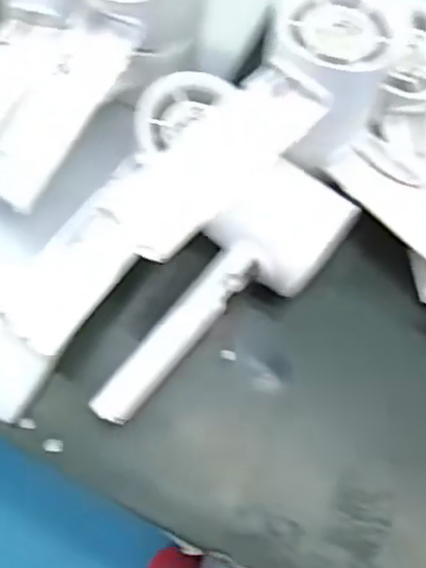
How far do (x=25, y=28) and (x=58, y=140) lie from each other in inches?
3.08

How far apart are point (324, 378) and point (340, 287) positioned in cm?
4.9

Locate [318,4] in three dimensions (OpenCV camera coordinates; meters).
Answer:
(0.049, -0.129, 0.296)

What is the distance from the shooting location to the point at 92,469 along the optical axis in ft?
1.068

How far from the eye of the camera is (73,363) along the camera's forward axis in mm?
341

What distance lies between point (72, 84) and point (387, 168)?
165mm

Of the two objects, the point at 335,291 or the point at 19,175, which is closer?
the point at 19,175

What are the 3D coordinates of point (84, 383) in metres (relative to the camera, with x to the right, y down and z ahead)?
(-0.068, 0.052, 0.340)

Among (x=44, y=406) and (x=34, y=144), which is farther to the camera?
(x=44, y=406)

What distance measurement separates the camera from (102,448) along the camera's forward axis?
0.331m

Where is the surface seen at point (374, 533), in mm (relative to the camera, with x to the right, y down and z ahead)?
(74, 115, 320)

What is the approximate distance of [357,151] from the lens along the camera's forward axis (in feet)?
1.103

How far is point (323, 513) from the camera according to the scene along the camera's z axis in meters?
0.325

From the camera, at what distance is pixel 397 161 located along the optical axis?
345mm

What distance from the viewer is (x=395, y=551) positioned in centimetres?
31.9

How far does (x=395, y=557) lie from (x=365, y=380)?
83 mm

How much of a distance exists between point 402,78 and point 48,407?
9.93 inches

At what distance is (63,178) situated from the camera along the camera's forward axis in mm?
334

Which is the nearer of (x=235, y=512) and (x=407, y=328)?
(x=235, y=512)

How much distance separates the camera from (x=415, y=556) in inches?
12.95

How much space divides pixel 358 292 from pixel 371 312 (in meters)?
0.013
